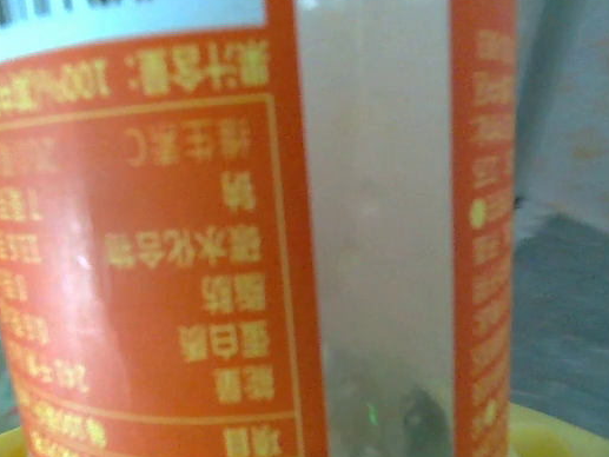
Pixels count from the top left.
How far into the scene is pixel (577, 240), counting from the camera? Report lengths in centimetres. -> roughly 62.0 centimetres
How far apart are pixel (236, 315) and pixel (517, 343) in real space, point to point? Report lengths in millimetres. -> roughly 553 millimetres
